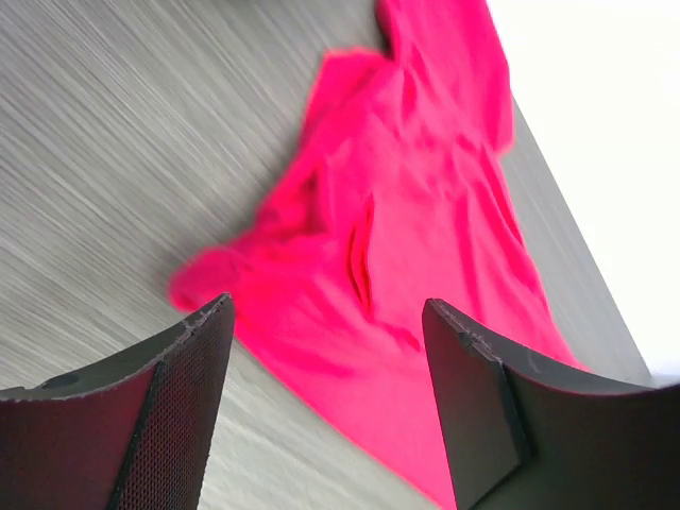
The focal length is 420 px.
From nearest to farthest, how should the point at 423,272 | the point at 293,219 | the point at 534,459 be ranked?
the point at 534,459 → the point at 293,219 → the point at 423,272

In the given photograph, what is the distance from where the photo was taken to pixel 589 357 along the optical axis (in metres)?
0.589

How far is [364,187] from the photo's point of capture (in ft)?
0.923

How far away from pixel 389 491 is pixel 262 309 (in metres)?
0.184

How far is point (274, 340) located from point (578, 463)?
205 millimetres

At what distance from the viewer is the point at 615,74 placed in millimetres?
453

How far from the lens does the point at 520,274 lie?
439 mm

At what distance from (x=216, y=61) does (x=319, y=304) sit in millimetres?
160

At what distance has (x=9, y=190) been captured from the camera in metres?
0.179

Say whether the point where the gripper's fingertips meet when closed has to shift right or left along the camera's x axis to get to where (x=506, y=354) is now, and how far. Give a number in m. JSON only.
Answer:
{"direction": "right", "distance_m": 0.040}

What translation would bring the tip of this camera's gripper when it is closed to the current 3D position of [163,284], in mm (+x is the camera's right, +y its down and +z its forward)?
(-90, -4, 69)

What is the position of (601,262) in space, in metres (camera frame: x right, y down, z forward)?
(0.416, 0.009, 0.659)

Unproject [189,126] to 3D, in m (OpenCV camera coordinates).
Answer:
(-0.086, -0.074, 0.235)

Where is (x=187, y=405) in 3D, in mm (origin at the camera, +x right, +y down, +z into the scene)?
(-37, 36, 101)

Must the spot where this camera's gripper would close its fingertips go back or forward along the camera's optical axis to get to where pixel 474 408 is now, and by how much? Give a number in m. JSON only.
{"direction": "back", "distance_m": 0.051}

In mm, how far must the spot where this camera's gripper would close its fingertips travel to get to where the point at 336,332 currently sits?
134

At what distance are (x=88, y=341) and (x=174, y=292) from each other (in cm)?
4.5

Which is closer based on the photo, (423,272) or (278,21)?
(278,21)

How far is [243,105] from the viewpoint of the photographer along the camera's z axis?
259 mm

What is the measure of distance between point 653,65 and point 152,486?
56.1cm

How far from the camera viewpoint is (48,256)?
187mm

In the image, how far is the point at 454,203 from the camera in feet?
1.266

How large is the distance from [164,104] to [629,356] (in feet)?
2.650

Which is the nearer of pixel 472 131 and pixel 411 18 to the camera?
pixel 411 18

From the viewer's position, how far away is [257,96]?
0.266 metres

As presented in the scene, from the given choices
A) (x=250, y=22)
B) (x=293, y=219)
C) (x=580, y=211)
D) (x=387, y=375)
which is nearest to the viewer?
(x=293, y=219)

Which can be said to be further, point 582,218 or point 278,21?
point 582,218
